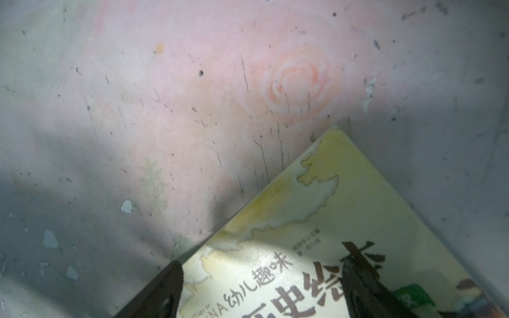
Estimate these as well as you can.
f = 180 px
Question: What lateral and vertical jog brings the TCP onto the line toward the pale yellow book near x=344, y=206? Round it.
Answer: 5 centimetres to the right and 3 centimetres up

